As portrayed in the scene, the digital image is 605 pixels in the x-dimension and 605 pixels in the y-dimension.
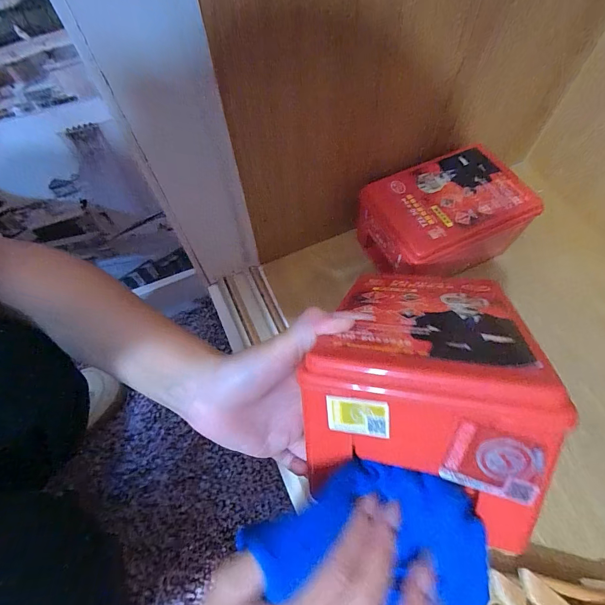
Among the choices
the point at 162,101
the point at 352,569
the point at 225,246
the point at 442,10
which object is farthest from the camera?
the point at 225,246

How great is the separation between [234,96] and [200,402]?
17.66 inches

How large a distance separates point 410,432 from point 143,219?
1.292 feet

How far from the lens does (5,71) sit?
273 mm

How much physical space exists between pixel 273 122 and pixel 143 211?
0.254 meters

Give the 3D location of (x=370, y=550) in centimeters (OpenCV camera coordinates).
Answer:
(3.5, 12.8, 18.1)

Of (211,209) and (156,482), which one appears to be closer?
(211,209)

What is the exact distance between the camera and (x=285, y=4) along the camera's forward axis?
1.024ft

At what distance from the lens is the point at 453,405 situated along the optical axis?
175 mm

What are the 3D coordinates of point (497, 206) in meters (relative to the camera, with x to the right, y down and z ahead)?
(0.240, -0.118, 0.434)

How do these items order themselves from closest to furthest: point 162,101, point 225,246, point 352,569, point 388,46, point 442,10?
point 352,569, point 162,101, point 442,10, point 388,46, point 225,246

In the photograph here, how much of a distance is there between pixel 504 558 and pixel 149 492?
0.433 metres

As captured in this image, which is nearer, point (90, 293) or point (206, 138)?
point (90, 293)

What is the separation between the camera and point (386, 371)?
186mm

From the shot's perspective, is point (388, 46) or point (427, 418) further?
point (388, 46)

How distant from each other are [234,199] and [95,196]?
15.1 centimetres

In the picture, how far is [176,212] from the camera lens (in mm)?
442

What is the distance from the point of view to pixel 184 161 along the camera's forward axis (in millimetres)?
377

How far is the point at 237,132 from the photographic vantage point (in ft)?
1.887

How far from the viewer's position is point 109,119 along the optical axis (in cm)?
32.5

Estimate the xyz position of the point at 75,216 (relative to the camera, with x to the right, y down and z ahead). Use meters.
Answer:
(-0.255, -0.096, 0.396)

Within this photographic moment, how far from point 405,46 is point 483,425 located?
41.7cm

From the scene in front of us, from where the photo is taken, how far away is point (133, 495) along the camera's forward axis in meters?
0.481
